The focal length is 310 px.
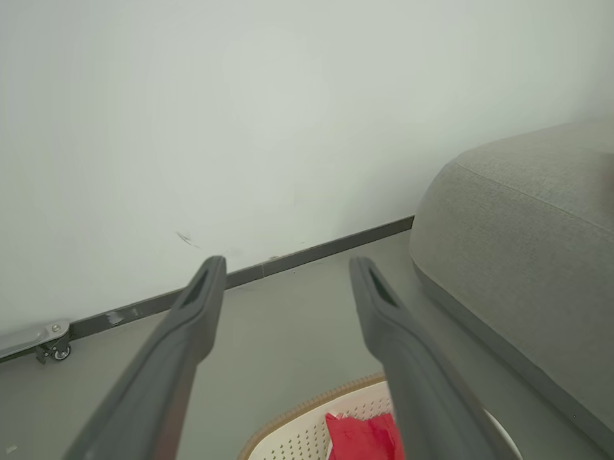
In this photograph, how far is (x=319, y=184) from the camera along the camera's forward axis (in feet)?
2.47

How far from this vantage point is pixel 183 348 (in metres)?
0.07

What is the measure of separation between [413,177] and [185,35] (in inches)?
25.23

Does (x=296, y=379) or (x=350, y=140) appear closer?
(x=296, y=379)

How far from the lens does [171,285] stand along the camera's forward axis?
711mm

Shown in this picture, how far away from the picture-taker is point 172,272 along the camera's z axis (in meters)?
0.70

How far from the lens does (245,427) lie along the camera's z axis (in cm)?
49.8

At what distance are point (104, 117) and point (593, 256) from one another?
2.431ft

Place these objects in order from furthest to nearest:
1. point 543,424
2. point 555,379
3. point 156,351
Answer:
point 543,424
point 555,379
point 156,351

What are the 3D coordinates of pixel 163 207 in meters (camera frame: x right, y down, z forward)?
(-0.294, -0.047, 0.620)

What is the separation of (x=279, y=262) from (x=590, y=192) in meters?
0.62

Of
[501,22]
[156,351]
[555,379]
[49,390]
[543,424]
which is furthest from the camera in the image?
[501,22]

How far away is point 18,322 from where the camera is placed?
590 mm

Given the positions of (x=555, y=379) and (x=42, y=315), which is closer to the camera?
(x=555, y=379)

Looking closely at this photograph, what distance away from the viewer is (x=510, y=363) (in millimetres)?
530

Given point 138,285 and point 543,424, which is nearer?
point 543,424

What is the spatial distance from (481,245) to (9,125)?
779 mm

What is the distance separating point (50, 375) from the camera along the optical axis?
22.67 inches

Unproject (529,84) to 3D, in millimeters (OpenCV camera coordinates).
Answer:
(610, -401, 859)

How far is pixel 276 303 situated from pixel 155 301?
0.29m

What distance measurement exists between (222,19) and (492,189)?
518 millimetres

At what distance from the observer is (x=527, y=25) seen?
75.1 cm

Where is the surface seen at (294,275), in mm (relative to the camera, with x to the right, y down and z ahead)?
(-34, 122, 820)
